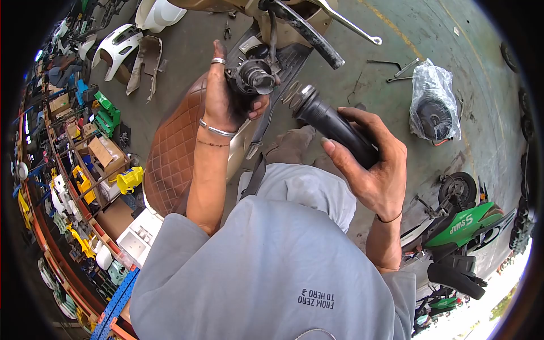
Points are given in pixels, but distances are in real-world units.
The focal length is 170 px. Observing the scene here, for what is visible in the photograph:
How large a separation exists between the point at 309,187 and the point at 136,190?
7.959 feet

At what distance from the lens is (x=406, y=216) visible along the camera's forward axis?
4.559ft

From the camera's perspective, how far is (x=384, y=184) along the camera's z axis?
0.511 ft

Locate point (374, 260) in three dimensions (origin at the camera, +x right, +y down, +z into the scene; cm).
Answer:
(21.2, 17.5, 29.0)

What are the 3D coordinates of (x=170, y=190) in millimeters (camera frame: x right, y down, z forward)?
(-447, 59, 653)

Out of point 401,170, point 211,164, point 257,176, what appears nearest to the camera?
point 401,170

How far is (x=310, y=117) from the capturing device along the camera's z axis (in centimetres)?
17.6

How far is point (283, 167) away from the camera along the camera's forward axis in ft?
1.651

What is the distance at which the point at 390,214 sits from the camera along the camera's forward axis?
0.581 ft

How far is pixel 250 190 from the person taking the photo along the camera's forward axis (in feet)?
1.441

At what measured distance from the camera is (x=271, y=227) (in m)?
0.258

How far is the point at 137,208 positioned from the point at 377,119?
9.887ft

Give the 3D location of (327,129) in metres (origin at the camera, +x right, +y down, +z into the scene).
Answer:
(0.058, -0.051, 0.178)

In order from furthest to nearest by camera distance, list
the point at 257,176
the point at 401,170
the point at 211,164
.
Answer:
1. the point at 257,176
2. the point at 211,164
3. the point at 401,170

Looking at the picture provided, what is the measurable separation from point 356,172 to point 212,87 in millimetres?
200

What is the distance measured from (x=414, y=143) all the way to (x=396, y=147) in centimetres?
132.6

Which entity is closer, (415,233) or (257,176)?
(257,176)

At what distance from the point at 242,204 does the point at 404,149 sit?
27.1 cm

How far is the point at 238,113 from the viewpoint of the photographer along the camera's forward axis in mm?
249

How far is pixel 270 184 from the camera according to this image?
1.436ft

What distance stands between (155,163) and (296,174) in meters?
0.590

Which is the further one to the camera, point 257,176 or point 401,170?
point 257,176
